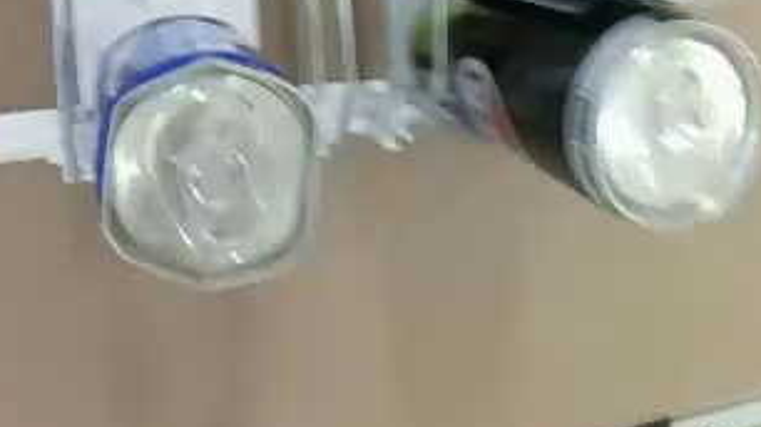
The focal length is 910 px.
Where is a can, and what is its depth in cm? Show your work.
Position in the image: (207, 170)
Edges: (98, 151), (314, 151)
Apparent span = 314 − 98 = 216 px
Actual span ≈ 4.7 cm
Depth = focal length × actual span ÷ apparent span = 910 × 4.7 ÷ 216 = 19.8 cm
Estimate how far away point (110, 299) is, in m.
0.34
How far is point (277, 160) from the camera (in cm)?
19.6
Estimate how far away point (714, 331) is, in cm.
44.7
